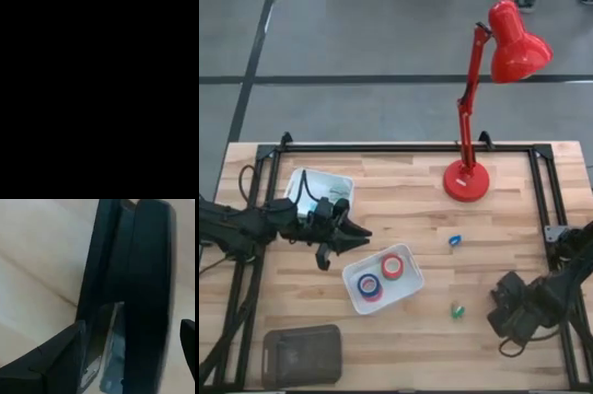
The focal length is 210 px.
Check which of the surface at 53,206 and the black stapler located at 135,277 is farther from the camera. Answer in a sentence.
It would be the surface at 53,206.
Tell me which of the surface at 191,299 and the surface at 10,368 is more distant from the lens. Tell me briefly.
Probably the surface at 191,299.
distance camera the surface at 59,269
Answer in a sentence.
It's roughly 133 mm from the lens.
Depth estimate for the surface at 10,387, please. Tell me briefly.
45 mm or so.
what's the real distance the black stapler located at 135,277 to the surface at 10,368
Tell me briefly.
Just about 59 mm.
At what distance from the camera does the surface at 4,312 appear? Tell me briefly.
146 mm, roughly.
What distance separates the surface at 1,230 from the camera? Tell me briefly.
About 132 mm from the camera.
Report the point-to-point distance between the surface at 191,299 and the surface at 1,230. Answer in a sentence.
I get 124 mm.
